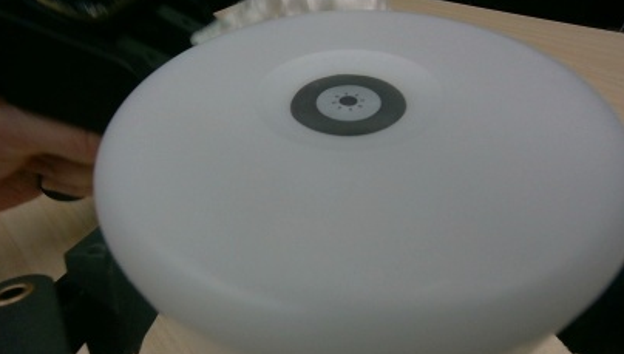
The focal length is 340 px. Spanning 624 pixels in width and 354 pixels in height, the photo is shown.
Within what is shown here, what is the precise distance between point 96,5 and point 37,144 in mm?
51

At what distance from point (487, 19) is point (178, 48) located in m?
0.373

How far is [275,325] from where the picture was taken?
0.031m

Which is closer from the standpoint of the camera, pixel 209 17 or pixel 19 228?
pixel 209 17

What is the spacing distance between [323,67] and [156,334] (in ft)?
0.472

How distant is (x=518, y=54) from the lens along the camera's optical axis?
0.061 m

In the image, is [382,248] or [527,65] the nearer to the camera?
[382,248]

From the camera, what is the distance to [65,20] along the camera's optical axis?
9.4cm

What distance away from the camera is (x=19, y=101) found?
0.100 m

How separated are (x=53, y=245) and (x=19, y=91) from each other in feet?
0.397

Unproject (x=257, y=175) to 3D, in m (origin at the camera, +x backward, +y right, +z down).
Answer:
(-0.040, -0.006, 0.000)

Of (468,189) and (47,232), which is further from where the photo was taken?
(47,232)

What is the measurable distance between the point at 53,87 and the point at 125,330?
0.252 ft

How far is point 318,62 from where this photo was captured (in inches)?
2.52

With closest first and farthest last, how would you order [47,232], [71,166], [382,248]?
1. [382,248]
2. [71,166]
3. [47,232]

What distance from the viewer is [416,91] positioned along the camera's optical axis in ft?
0.180

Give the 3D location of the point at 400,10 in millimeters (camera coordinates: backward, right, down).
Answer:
(-410, 109, -205)

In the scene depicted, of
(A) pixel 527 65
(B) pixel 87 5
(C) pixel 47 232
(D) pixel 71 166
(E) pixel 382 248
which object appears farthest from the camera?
(C) pixel 47 232

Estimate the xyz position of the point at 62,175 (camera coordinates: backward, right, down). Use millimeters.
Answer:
(-142, -106, -1)

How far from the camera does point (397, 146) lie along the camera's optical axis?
4.2 centimetres

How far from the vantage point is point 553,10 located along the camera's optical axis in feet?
5.271

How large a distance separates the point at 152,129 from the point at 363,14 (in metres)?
0.055

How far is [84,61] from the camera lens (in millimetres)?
93
